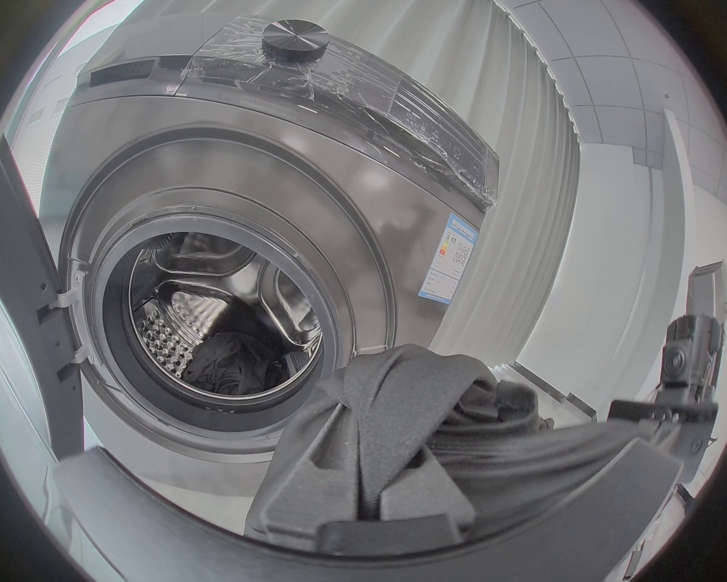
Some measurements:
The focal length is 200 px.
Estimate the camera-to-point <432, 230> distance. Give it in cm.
Around 21.1 centimeters

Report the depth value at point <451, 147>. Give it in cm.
Around 17.7 centimeters

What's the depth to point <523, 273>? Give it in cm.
Around 117.4 centimeters

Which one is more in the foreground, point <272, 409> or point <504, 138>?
Point <272, 409>

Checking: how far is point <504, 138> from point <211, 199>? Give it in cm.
Around 121.6 centimeters

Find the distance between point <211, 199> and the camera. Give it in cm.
Around 13.4 centimeters

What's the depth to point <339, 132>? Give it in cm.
Around 14.1 centimeters

